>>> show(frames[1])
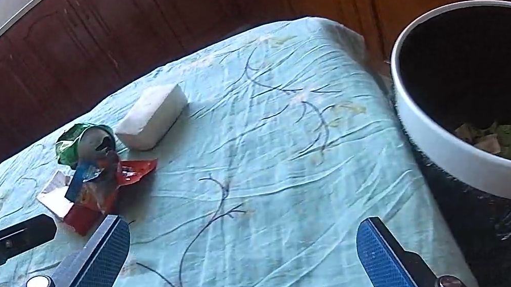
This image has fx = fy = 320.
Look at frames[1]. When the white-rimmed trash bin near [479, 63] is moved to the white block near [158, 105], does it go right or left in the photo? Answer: left
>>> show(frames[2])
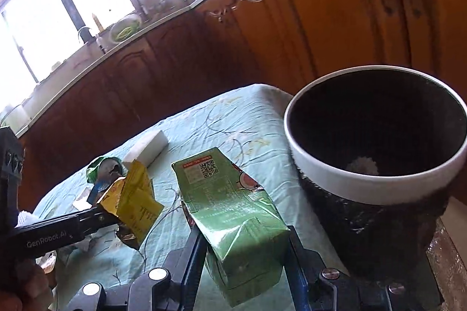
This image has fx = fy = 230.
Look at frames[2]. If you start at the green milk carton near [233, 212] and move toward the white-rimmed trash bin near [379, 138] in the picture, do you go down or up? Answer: up
